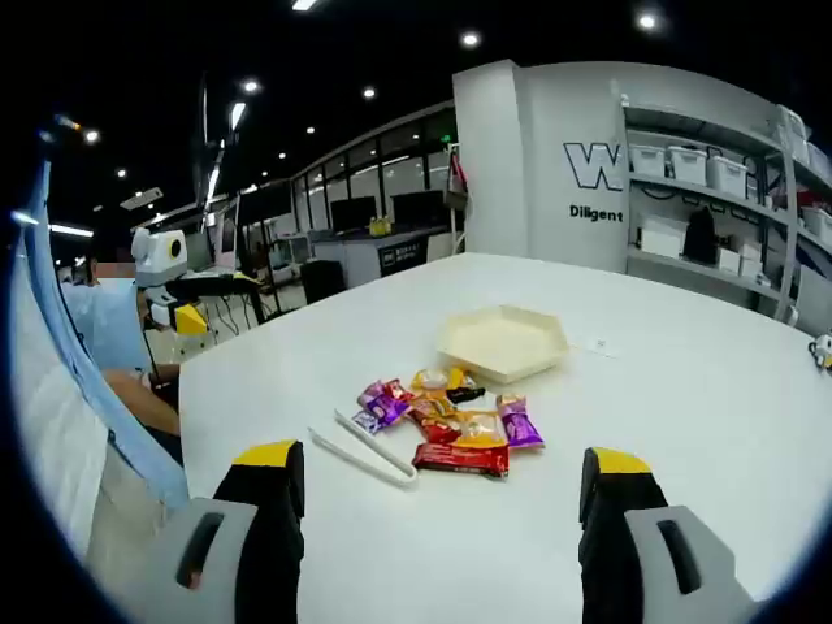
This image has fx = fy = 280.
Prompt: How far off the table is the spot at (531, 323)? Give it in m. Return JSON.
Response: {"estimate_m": 0.019}

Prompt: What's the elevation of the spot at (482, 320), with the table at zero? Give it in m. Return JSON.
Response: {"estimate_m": 0.019}

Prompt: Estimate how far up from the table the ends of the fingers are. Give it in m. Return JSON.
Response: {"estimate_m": 0.127}

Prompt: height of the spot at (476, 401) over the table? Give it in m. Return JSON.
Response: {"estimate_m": 0.000}

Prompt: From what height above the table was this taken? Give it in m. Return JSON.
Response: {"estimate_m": 0.232}

